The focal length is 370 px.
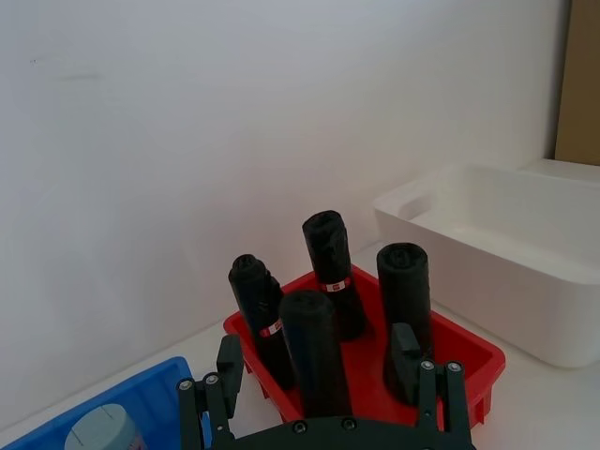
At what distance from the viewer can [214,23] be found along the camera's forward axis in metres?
0.423

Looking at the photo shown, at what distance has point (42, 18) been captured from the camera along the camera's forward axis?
13.69 inches

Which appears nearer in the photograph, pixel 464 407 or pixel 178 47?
pixel 464 407

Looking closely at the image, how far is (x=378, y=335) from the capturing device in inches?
17.25

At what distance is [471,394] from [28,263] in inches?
17.68

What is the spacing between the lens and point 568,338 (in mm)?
333

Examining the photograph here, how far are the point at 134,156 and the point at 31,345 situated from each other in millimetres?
245

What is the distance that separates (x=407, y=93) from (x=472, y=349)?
16.14 inches

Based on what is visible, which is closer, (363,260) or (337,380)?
(337,380)

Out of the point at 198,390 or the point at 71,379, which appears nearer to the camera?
the point at 198,390

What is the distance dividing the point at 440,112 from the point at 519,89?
219mm

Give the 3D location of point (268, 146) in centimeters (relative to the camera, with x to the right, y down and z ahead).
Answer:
(-4.5, -10.0, 49.7)

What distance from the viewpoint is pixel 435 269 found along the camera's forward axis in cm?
44.4

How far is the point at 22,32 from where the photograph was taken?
0.344m

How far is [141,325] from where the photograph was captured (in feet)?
1.559

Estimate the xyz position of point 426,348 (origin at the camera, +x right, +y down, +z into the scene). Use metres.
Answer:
(0.109, 0.112, 0.323)

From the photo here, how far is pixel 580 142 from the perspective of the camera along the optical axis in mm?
737

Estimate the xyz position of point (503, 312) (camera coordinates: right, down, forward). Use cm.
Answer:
(20.8, 9.5, 37.8)

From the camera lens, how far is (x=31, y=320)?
0.409m

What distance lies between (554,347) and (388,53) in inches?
17.11

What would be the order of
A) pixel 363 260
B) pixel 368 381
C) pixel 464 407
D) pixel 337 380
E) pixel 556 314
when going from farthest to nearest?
pixel 363 260 → pixel 368 381 → pixel 556 314 → pixel 337 380 → pixel 464 407

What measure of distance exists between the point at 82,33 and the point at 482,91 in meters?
0.626

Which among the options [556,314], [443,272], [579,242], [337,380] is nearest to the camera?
[337,380]
